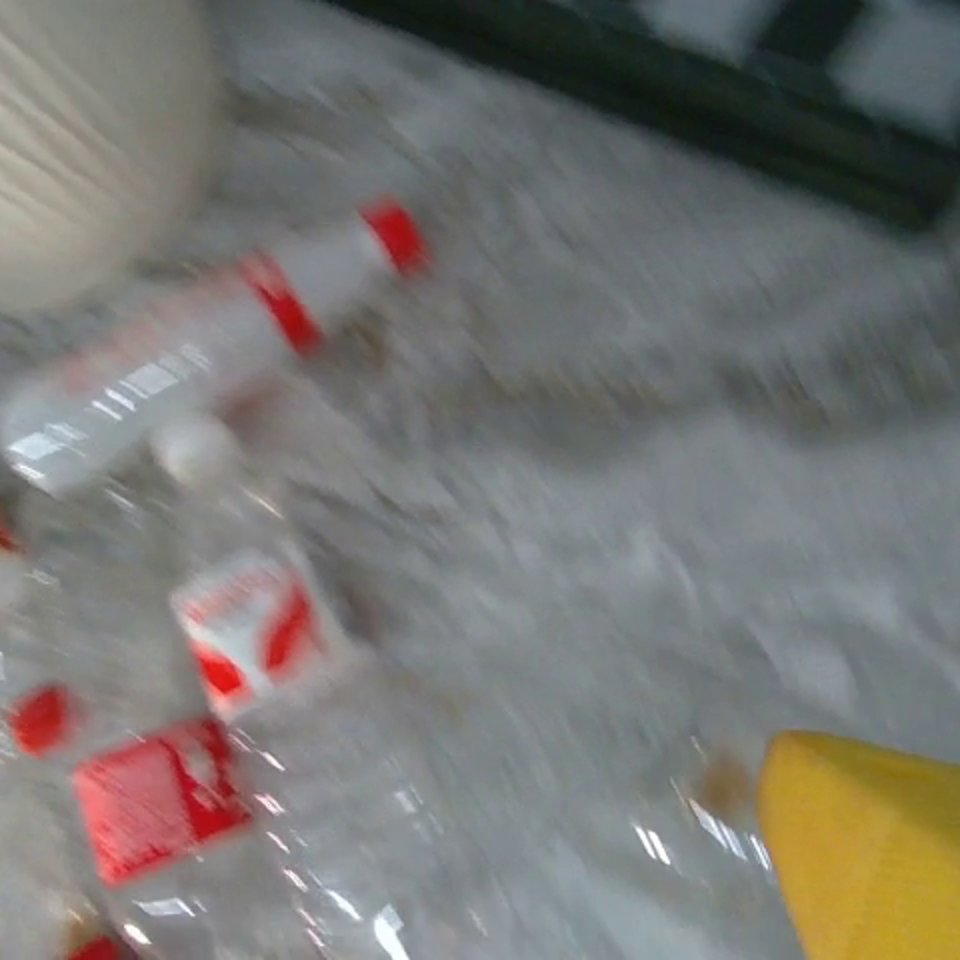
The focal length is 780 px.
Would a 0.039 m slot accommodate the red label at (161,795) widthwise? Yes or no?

No

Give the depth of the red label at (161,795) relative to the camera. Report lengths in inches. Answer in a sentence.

The distance between the lens and the red label at (161,795) is 11 in.

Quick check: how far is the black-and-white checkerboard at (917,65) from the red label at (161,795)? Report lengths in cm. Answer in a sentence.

The black-and-white checkerboard at (917,65) and the red label at (161,795) are 38 cm apart.

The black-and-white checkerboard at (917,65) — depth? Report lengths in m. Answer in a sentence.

The distance between the lens and the black-and-white checkerboard at (917,65) is 0.27 m.

